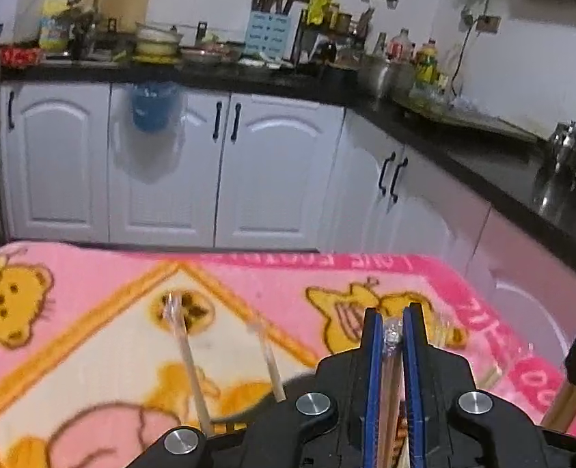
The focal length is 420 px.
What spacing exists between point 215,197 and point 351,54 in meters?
0.82

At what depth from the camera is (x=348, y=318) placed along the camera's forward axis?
0.58 m

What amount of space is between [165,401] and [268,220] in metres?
1.21

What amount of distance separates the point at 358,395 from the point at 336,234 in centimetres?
142.7

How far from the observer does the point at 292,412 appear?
0.08 meters

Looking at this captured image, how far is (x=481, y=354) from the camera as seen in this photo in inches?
20.72

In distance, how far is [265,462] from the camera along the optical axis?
6.5cm

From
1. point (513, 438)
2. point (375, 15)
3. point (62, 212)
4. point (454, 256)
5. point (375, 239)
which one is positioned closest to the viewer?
point (513, 438)

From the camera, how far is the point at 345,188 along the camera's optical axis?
1.44 meters

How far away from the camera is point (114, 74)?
121.8cm

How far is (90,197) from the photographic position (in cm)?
139.9

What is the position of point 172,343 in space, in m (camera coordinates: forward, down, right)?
(0.486, 0.130, -0.144)

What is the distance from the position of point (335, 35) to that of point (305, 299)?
148.5 centimetres

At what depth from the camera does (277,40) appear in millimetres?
1749

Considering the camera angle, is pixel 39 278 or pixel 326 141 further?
pixel 326 141

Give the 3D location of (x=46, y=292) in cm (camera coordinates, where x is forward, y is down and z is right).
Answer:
(51.9, 8.0, -34.5)

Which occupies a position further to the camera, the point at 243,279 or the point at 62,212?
the point at 62,212

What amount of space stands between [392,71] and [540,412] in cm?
128.3

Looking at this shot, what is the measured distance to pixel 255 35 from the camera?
67.64 inches

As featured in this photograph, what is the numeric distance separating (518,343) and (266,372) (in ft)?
1.22

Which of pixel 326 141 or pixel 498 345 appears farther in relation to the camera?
pixel 326 141

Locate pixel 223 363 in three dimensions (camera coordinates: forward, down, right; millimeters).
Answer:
(472, 148, -80)

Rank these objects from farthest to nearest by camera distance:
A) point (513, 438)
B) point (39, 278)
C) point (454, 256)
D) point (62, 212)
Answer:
point (62, 212) > point (454, 256) > point (39, 278) > point (513, 438)
